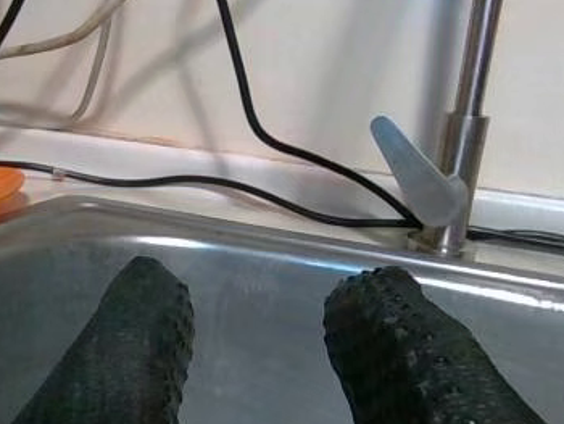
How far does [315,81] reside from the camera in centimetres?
48.7

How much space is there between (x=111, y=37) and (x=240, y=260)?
235 millimetres

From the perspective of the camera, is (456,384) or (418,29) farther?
(418,29)

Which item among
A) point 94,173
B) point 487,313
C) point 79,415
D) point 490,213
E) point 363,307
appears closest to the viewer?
point 79,415

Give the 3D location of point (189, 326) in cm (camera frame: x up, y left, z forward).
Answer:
(-1.8, 1.4, 9.8)

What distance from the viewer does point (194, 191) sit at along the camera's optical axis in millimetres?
507

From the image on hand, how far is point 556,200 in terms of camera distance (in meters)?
0.458

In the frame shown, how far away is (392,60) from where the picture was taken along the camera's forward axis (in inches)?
18.49

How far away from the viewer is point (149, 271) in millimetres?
96

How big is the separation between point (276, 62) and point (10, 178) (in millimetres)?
213

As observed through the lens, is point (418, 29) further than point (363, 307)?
Yes

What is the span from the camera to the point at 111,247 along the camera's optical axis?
40.3cm

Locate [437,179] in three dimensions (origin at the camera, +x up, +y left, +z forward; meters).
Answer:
(0.018, -0.089, 0.378)

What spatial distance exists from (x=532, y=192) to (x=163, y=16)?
30.5cm

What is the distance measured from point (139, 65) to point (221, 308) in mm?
225

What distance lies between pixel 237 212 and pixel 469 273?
0.568 ft

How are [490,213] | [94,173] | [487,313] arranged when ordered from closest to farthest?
[487,313], [490,213], [94,173]

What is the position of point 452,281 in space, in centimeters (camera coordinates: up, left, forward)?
(-4.1, -9.9, 38.3)

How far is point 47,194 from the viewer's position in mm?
465

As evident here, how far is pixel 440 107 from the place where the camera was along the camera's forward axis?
468mm

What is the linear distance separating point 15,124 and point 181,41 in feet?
0.575

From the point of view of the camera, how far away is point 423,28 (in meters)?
0.460

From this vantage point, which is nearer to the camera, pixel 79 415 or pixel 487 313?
pixel 79 415
